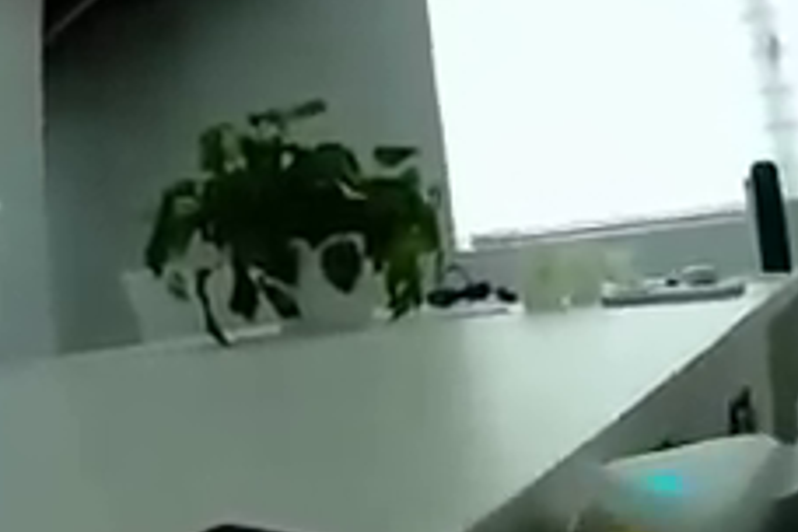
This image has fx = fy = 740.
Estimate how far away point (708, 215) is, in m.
2.18
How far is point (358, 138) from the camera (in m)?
2.86
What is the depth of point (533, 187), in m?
2.54
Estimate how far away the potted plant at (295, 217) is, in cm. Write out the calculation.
Physical span ≈ 39.5 cm
Opposite edges: (153, 239), (433, 196)
Apparent span = √((433 − 153)² + (239 − 196)²) = 283 px
Distance = focal length × physical span / apparent span = 740 × 39.5 / 283 = 103.3 cm
